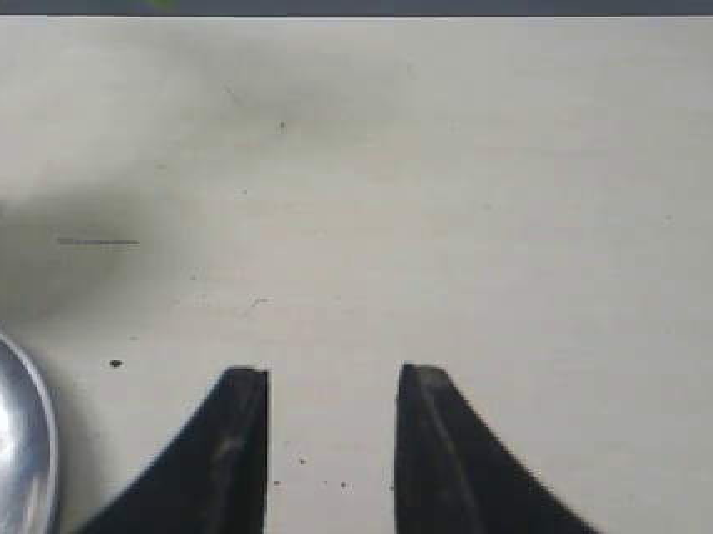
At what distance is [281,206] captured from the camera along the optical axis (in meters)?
0.46

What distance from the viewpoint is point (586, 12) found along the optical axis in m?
0.98

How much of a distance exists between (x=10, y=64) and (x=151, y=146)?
178mm

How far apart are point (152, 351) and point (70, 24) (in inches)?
15.77

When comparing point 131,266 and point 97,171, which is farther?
point 97,171

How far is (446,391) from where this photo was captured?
0.360ft

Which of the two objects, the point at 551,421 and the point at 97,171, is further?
the point at 97,171

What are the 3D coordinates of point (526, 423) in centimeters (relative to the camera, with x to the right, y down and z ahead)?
(6.9, 6.3, 34.5)

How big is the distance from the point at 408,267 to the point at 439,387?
0.31m

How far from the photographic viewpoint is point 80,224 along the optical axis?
1.474 ft

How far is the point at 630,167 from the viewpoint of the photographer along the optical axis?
0.49m

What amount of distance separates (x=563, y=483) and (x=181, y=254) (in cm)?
21.8

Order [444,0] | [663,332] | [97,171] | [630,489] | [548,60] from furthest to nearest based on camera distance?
[444,0], [548,60], [97,171], [663,332], [630,489]

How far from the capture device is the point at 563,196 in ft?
1.53

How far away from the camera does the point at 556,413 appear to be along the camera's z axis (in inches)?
13.76

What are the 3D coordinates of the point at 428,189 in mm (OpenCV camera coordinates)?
(42, -45, 474)

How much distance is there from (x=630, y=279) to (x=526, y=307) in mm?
58

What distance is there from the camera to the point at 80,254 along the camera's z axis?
1.406 feet

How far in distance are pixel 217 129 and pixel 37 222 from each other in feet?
0.43

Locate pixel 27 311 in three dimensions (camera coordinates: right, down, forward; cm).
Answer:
(-15.8, 2.1, 39.5)

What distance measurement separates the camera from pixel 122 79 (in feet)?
1.92

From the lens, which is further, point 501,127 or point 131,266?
point 501,127

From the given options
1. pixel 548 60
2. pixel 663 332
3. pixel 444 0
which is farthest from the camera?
pixel 444 0
